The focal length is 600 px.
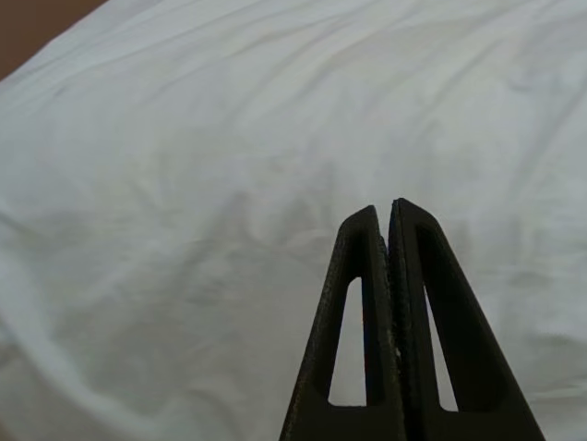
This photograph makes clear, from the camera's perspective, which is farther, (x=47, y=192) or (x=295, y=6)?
(x=295, y=6)

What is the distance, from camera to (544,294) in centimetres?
42.2

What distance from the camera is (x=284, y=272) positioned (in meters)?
0.49

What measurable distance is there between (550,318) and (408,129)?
0.594ft

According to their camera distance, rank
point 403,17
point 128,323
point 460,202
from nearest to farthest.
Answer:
point 460,202, point 128,323, point 403,17

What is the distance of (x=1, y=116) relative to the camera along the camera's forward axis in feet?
1.89

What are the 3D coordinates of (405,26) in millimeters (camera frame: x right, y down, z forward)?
(113, -192, 599)

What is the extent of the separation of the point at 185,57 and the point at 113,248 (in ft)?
0.64

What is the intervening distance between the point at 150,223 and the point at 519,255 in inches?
11.71

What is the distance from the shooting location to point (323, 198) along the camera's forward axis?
47.8cm

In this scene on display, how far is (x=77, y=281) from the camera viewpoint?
524mm

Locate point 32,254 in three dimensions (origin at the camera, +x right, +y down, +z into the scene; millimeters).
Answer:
(-222, 30, 530)

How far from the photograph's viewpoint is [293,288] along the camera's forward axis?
0.49 meters

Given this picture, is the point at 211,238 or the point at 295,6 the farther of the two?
the point at 295,6

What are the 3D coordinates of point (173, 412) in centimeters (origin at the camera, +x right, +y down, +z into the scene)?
(-11.2, 18.1, 56.7)

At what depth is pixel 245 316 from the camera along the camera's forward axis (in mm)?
513

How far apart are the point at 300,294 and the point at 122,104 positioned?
9.23 inches

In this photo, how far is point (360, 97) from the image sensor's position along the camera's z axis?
1.662 ft

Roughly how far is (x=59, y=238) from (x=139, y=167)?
0.301ft

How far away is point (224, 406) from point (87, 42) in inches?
15.56

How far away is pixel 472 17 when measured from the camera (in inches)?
23.83

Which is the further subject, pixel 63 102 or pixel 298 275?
pixel 63 102

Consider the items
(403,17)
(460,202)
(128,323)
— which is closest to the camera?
(460,202)
